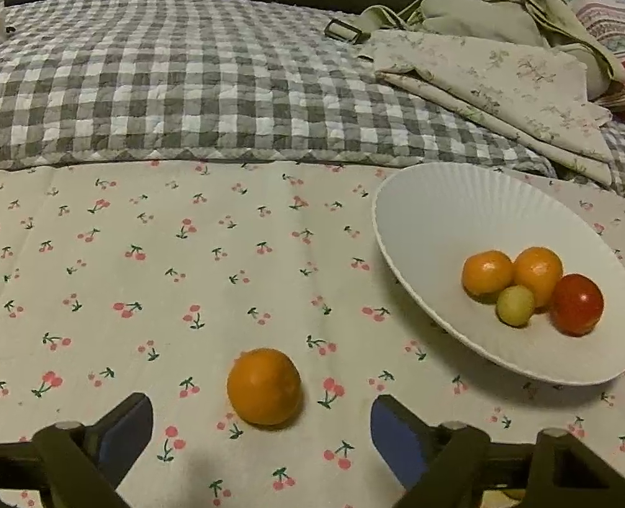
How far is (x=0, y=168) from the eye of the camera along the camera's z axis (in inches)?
13.38

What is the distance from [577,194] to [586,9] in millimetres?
408

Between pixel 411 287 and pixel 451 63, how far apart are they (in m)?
0.424

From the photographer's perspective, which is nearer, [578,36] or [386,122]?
[386,122]

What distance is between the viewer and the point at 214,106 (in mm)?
382

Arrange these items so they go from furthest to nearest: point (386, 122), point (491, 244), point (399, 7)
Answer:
point (399, 7)
point (386, 122)
point (491, 244)

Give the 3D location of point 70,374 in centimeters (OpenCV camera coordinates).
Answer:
(-12.9, 6.4, 21.7)

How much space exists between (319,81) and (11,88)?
29.6 centimetres

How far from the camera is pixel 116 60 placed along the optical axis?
1.260ft

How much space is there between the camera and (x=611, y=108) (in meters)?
0.591

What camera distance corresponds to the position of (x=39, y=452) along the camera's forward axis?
82 millimetres

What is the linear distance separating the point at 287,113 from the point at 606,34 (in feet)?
1.843

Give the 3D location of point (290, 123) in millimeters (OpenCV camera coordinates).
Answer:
(-18, -115, 396)

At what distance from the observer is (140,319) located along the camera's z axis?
25.5 cm

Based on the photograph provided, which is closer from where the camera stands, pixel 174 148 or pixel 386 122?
pixel 174 148

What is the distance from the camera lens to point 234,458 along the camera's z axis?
0.201 meters

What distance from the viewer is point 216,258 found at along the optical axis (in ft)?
0.982

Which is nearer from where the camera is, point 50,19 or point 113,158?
point 113,158

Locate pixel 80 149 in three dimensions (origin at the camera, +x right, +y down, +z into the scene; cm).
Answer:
(-19.4, -9.2, 35.0)

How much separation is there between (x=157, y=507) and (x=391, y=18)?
72.6 cm

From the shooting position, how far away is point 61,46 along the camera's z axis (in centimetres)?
39.8

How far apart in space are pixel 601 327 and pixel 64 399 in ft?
1.128

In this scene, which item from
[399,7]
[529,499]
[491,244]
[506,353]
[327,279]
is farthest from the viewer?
[399,7]
